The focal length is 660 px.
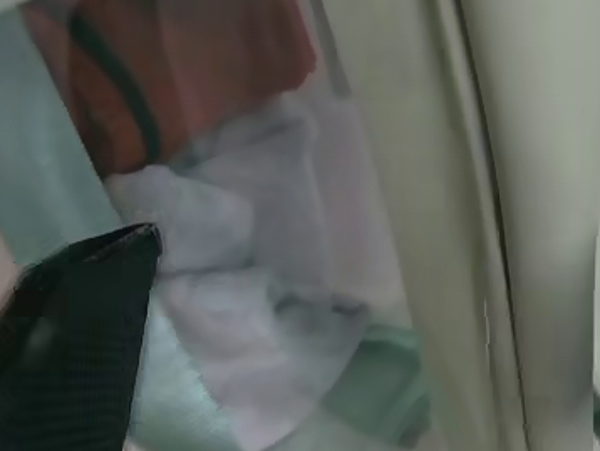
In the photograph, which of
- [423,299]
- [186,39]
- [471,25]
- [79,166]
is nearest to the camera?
[471,25]

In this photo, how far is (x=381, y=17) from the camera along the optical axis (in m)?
0.070

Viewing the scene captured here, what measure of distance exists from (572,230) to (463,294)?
16 millimetres

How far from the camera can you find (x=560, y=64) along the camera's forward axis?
0.071m

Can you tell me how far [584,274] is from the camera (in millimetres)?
85

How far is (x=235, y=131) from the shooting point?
0.655 ft

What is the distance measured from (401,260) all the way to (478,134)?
0.023 meters

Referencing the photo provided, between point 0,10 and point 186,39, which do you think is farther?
point 186,39

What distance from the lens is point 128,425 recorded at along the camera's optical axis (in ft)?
0.297

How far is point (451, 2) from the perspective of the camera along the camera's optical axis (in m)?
0.067

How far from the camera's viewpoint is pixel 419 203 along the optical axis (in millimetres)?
82

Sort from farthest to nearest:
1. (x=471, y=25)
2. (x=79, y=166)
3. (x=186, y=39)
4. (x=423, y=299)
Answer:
1. (x=186, y=39)
2. (x=79, y=166)
3. (x=423, y=299)
4. (x=471, y=25)

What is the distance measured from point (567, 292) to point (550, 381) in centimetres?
1.4

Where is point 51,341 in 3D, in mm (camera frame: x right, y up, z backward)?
(-25, -12, -69)

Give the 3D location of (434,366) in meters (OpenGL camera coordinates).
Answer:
(0.020, -0.020, -0.096)

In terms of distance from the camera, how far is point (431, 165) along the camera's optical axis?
77mm

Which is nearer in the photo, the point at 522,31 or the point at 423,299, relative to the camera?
the point at 522,31

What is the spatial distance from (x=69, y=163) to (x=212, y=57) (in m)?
0.086

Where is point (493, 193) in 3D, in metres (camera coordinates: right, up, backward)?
(0.023, 0.004, -0.077)

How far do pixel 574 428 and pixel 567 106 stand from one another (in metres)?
0.048

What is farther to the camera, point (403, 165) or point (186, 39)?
point (186, 39)

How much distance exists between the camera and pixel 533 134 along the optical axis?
0.239 ft
